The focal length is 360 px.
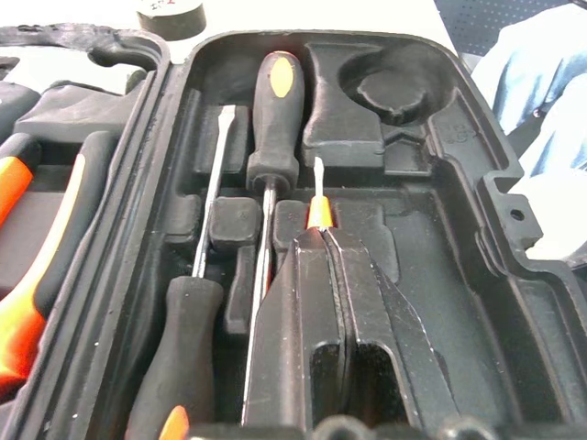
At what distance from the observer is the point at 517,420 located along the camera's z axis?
0.109m

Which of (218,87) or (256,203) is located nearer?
(256,203)

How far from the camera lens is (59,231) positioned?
12.3 cm

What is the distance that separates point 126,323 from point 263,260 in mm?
47

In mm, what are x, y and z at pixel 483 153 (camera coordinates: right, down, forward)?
(81, -29, 152)

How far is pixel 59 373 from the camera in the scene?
9.6 cm

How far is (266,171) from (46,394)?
0.098m

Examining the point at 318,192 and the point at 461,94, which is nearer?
the point at 318,192

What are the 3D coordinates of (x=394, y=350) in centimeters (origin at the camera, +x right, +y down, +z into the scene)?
(1.7, 2.1, 5.9)

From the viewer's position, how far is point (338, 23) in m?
0.259

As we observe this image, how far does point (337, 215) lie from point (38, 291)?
0.101m

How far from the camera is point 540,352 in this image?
0.351ft

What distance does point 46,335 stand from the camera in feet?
0.331

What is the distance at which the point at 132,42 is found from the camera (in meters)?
0.197

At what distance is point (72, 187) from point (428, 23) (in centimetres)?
26.2

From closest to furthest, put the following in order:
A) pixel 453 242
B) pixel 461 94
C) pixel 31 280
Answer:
pixel 31 280
pixel 453 242
pixel 461 94

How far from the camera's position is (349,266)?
0.306 feet

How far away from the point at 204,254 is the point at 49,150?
0.093m

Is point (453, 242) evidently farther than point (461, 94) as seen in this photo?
No

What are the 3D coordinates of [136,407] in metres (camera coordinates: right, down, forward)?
(-0.042, 0.050, 0.095)

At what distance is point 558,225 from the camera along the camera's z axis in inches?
12.10

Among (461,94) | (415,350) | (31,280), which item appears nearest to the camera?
(415,350)

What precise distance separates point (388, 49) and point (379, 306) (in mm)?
173
